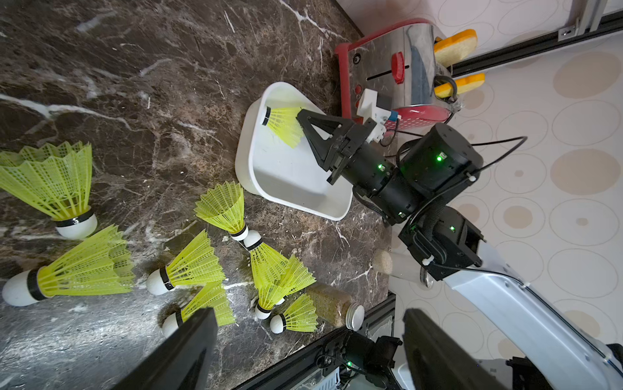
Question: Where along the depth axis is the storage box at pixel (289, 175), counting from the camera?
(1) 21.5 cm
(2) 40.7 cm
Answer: 2

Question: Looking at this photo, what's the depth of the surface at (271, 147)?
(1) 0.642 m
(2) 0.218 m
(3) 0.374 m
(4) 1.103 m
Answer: 3

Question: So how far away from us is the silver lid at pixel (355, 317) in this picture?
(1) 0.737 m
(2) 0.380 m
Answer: 2

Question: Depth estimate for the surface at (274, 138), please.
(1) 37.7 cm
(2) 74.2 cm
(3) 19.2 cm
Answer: 1

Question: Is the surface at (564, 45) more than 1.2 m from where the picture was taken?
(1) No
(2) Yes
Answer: 1

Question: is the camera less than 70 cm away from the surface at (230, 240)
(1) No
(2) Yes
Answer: 2

